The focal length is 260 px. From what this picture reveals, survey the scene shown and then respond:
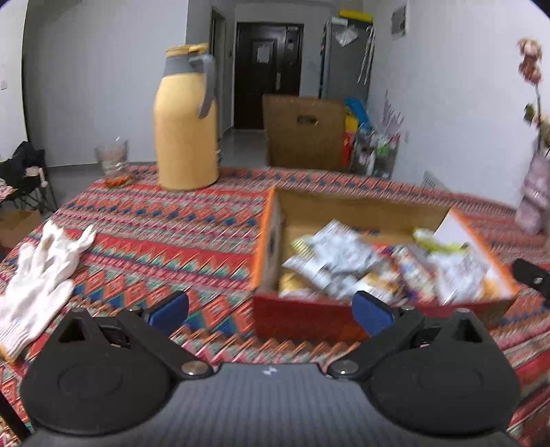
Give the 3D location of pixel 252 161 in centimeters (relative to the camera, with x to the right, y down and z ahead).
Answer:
(-22.2, -82.2, 303.5)

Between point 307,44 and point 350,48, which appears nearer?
point 350,48

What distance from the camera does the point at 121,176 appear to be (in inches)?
20.85

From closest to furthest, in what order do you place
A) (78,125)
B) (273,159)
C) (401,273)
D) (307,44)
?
(401,273)
(273,159)
(78,125)
(307,44)

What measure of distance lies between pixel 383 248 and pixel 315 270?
20.7cm

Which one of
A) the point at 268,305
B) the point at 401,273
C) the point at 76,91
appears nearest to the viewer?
the point at 268,305

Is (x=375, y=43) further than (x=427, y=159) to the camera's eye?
Yes

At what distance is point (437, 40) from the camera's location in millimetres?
1030

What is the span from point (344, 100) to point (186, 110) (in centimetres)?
258.7

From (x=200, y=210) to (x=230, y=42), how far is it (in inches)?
174.12

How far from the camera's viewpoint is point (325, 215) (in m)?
0.41

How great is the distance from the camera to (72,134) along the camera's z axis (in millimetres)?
2471

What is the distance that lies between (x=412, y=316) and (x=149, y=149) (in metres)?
3.07

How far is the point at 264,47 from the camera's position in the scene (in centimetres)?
374.5

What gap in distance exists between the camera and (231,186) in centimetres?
55.5

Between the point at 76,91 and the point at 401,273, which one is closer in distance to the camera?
the point at 401,273

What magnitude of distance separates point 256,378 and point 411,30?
90.97 inches

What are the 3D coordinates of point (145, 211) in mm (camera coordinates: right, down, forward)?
(-238, -34, 444)

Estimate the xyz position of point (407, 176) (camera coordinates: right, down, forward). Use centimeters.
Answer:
(100.6, -38.9, 167.6)

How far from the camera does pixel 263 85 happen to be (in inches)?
163.42

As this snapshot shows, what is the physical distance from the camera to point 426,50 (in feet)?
3.94

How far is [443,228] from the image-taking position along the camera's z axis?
0.39 metres

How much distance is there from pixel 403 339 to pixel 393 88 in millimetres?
2441
